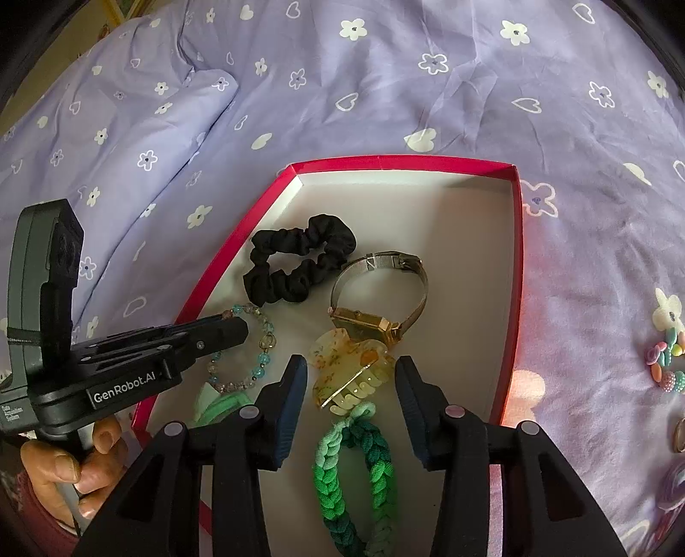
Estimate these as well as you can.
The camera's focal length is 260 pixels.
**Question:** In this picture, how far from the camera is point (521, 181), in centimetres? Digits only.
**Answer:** 16.8

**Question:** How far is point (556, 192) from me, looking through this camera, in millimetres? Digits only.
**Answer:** 149

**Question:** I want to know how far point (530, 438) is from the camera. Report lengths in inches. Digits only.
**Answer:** 2.3

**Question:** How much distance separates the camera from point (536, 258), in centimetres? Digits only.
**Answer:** 13.5

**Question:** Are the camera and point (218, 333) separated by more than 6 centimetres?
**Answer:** Yes

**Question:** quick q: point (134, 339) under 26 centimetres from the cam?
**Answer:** Yes

